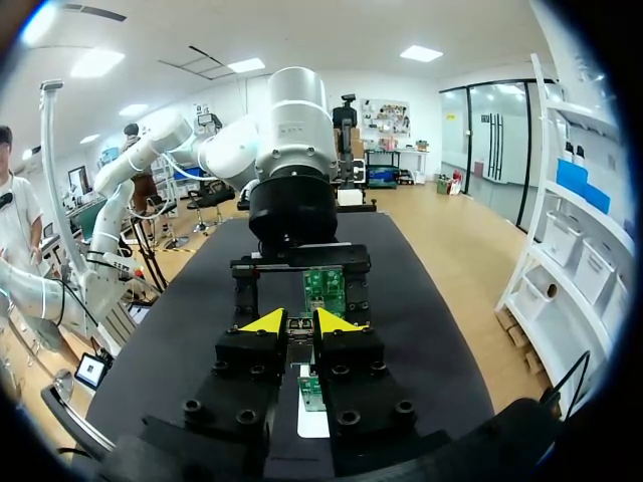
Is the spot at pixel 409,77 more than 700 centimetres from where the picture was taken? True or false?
False
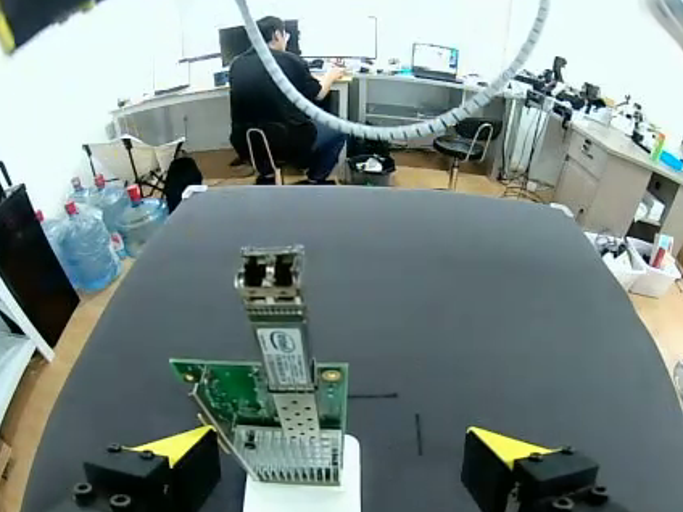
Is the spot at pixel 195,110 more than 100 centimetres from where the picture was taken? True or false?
True
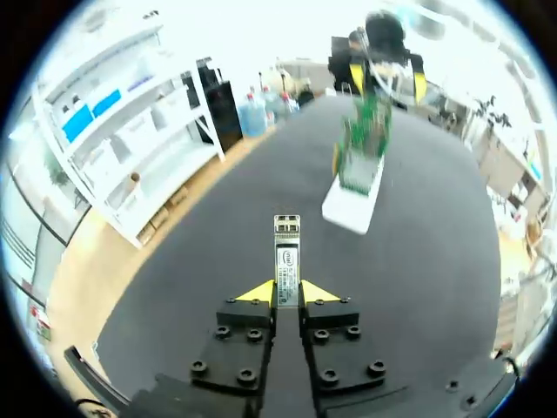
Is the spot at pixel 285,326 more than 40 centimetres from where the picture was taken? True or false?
False
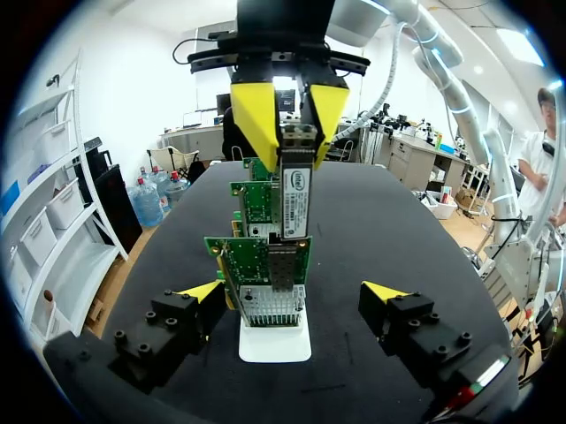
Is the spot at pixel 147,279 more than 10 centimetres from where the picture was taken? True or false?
True
